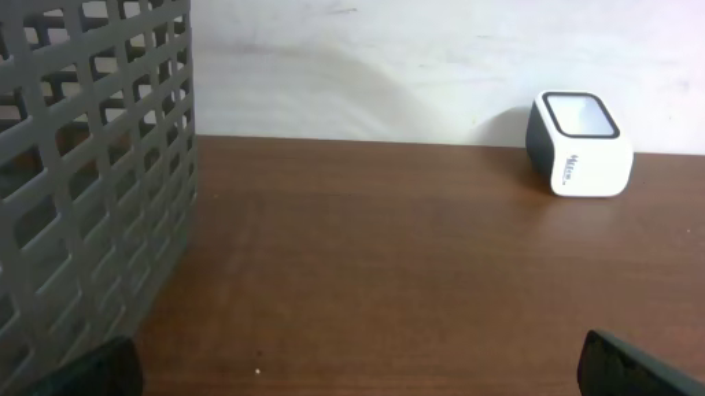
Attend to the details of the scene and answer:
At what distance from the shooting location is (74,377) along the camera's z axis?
7.5 centimetres

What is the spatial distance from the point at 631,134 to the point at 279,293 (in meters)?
0.537

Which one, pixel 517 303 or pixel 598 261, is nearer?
pixel 517 303

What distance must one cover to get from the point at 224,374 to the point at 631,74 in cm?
59.0

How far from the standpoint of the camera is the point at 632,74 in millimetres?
563

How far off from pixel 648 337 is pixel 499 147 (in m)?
0.343

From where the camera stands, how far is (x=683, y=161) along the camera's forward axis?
59.6cm

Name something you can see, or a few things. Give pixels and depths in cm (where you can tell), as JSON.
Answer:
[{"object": "tall grey mesh basket", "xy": [47, 171]}, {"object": "scanner", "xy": [579, 144], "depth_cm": 47.6}]

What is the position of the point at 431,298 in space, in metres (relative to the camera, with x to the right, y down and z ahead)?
(0.063, 0.080, 0.353)

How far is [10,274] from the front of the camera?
165 millimetres

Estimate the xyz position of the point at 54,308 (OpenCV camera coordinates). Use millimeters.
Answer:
(-131, 49, 197)

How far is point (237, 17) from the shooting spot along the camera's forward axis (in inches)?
21.91

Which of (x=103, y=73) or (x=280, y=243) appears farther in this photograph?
(x=280, y=243)

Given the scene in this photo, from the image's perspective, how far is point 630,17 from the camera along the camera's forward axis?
52.9 cm

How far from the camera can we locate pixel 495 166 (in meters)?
0.564

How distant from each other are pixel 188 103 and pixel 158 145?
0.063 meters

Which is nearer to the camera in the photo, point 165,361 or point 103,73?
point 103,73

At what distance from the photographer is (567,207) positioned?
48.0cm
